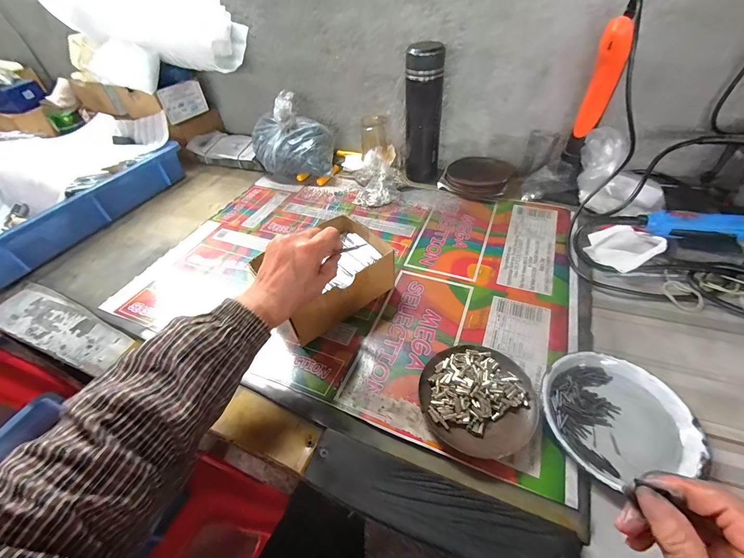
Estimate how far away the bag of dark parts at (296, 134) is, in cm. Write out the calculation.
Edges: (289, 90), (289, 178)
True size ≈ 18.7 cm
Apparent size = 178 - 90 = 88 px
Focal length ≈ 320 px
Distance = focal length × true size / apparent size = 320 × 18.7 / 88 = 68.0 cm
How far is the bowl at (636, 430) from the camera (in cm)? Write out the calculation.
Edges: (558, 359), (697, 478)
True size ≈ 18.1 cm
Apparent size = √((697 - 558)² + (478 - 359)²) = 183 px
Distance = focal length × true size / apparent size = 320 × 18.1 / 183 = 31.7 cm
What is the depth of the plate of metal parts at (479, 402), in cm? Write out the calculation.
Edges: (418, 400), (539, 400)
True size ≈ 12.5 cm
Apparent size = 539 - 418 = 121 px
Distance = focal length × true size / apparent size = 320 × 12.5 / 121 = 33.1 cm
